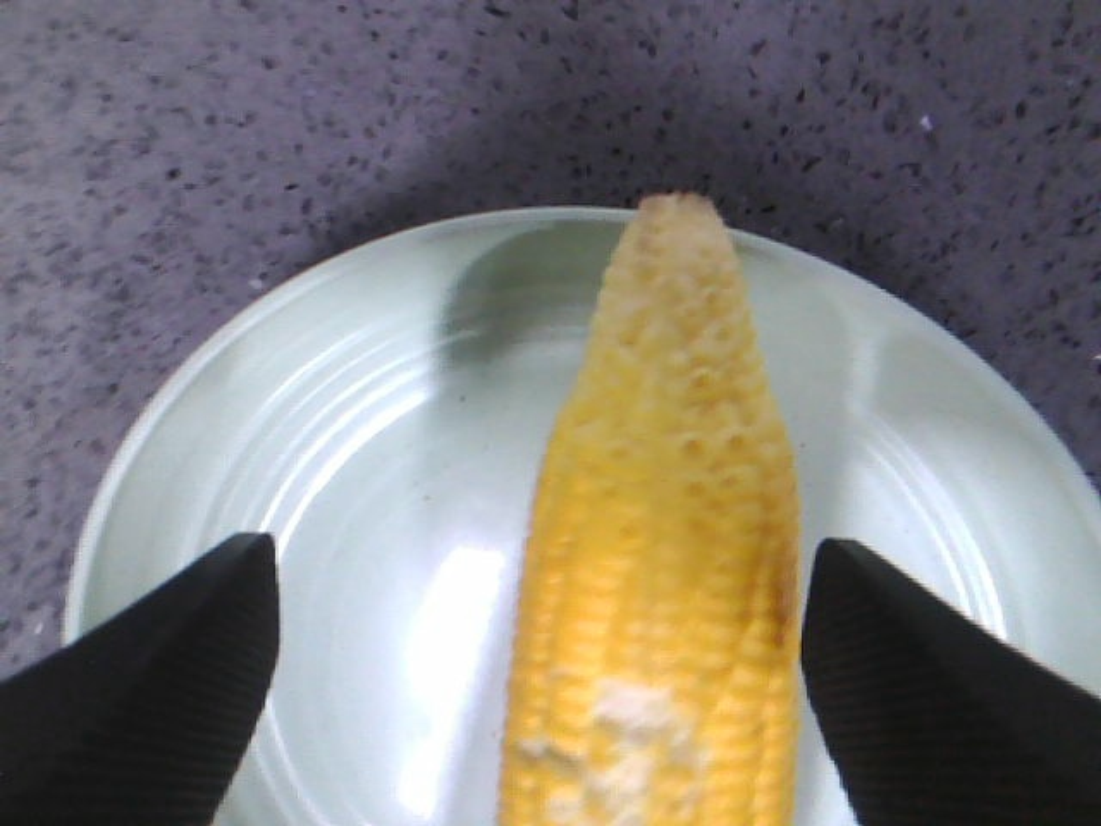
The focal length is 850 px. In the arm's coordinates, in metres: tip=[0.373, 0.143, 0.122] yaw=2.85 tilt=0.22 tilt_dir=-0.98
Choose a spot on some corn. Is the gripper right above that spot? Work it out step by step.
Corn: pixel (651, 680)
Spot straight below the gripper: (548, 597)
Error right in the picture ≈ 0.015 m
Error up in the picture ≈ 0.001 m
Picture right, in the arm's axes = (cos(yaw), sin(yaw)) = (cos(2.85), sin(2.85)) = (-0.958, 0.287)
Picture up, in the arm's axes = (-sin(yaw), cos(yaw)) = (-0.287, -0.958)
Move = error right × picture right + error up × picture up = 0.015 × (-0.958, 0.287) + 0.001 × (-0.287, -0.958) = (-0.015, 0.003) m
Goal = tip + move = (0.373, 0.143) + (-0.015, 0.003) = (0.358, 0.146) m
Distance to move = √((-0.015)² + 0.003²) = 0.015 m
Lined up (within 0.02 m)? 0.015 < 0.02, so yes
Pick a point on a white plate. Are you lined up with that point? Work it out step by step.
White plate: pixel (365, 417)
Spot straight below the gripper: (548, 597)
Error right in the picture ≈ -0.041 m
Error up in the picture ≈ 0.013 m
Picture right, in the arm's axes = (cos(yaw), sin(yaw)) = (cos(2.85), sin(2.85)) = (-0.958, 0.287)
Picture up, in the arm's axes = (-sin(yaw), cos(yaw)) = (-0.287, -0.958)
Move = error right × picture right + error up × picture up = -0.041 × (-0.958, 0.287) + 0.013 × (-0.287, -0.958) = (0.036, -0.024) m
Goal = tip + move = (0.373, 0.143) + (0.036, -0.024) = (0.409, 0.119) m
Distance to move = √(0.036² + (-0.024)²) = 0.043 m
Lined up (within 0.02 m)? 0.043 ≥ 0.02, so no
